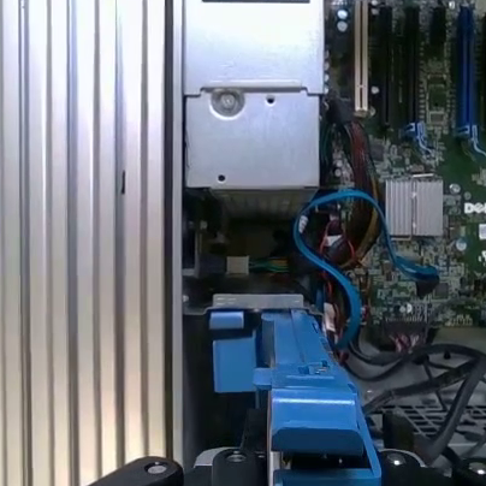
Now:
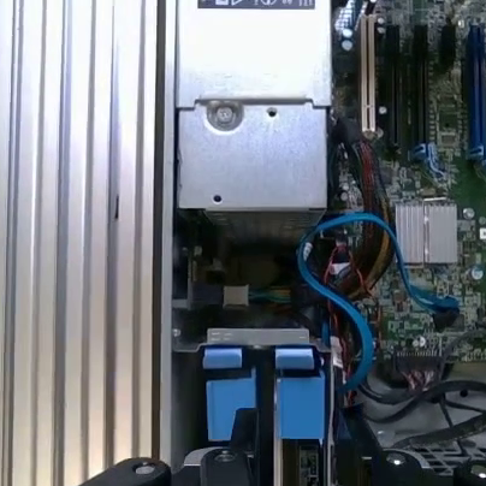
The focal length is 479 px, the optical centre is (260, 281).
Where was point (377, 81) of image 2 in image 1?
[370, 61]
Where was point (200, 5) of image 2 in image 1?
out of view
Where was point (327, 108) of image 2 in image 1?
[320, 95]
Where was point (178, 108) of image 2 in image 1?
[186, 95]
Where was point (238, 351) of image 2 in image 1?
[240, 314]
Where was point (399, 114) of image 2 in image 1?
[391, 94]
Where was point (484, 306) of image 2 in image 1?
[467, 275]
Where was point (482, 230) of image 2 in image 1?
[467, 204]
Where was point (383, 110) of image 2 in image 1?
[375, 89]
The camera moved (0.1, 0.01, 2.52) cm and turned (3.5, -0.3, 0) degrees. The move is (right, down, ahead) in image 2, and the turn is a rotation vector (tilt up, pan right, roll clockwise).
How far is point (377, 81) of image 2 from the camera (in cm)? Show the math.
Match in image 1: (370, 61)
Lens distortion: small
Corrected for the turn = (370, 61) rotated by (-3.5, 0.3, 0) degrees = (370, 95)
Disparity in y = 95 - 81 = 14 px
Pixels from centre = 95 - 281 = -186 px
Depth = (focal length * move down - pixels from centre * move ahead) / disparity = (479 * 0.01 - (-186) * 2.52) / 14 = (4.79 - (-468.72)) / 14 = 473.51 / 14 = 33.8 cm
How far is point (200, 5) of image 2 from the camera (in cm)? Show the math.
Match in image 1: out of view, so can't triangulate
Depth ~ 19.8 cm
